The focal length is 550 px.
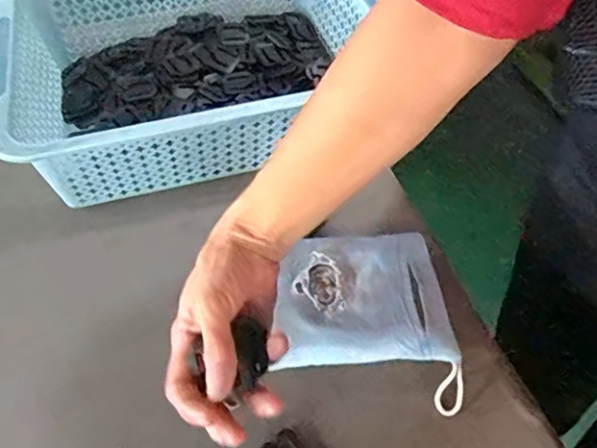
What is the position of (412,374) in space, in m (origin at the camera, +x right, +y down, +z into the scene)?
(0.089, 0.117, 0.455)

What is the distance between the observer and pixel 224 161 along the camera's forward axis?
1.763ft

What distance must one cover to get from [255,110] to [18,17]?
0.30 metres

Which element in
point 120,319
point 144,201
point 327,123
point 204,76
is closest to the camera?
point 327,123

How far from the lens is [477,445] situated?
0.43 m

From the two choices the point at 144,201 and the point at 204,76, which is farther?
the point at 204,76

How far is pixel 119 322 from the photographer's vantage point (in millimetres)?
486

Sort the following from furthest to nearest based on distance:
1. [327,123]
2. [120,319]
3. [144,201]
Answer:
[144,201] → [120,319] → [327,123]

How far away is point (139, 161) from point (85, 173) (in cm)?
5.1

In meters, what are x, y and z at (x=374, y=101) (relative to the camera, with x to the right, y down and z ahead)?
(0.047, -0.078, 0.342)

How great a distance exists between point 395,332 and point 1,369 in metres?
0.33

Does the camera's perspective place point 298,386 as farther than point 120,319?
No

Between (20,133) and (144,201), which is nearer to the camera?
(20,133)

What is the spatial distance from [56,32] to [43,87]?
0.317ft

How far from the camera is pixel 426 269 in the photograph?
18.68 inches

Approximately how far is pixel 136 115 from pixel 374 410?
15.10 inches

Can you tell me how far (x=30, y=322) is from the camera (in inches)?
18.68

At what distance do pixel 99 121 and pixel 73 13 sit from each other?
0.15 metres

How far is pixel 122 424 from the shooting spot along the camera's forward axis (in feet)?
1.42

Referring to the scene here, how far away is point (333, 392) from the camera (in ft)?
1.45

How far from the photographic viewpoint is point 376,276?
46.9 cm

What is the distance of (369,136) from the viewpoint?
0.35 m

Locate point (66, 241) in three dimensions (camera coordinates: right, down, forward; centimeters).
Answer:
(-22.3, 1.7, 51.5)
